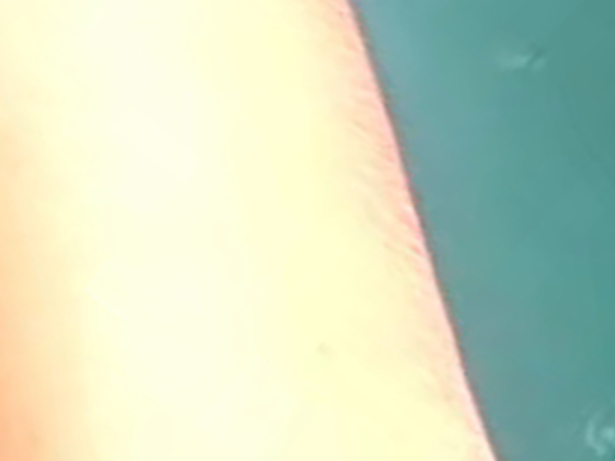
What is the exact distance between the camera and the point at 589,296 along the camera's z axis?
259 mm

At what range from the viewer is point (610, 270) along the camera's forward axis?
26.1 cm

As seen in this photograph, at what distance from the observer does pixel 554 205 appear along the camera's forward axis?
27.1 cm

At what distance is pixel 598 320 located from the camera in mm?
255
